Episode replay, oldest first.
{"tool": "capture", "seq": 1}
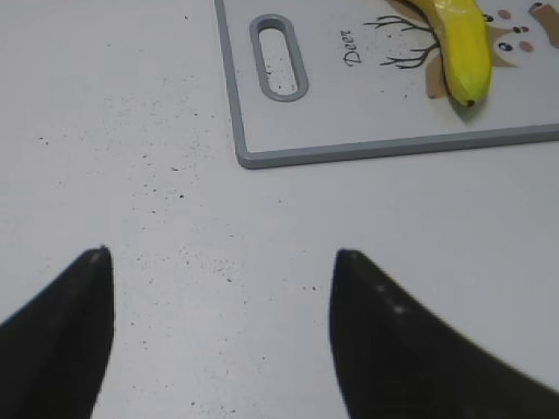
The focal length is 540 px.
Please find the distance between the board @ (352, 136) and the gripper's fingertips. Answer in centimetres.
30.9
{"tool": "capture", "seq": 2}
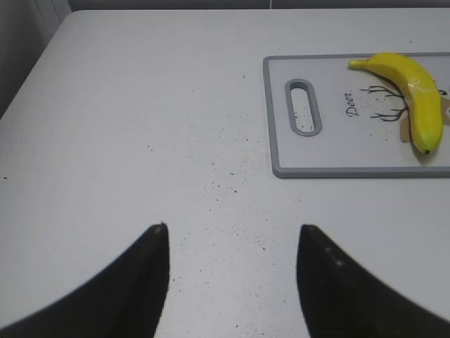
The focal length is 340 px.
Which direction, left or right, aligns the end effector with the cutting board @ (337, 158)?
right
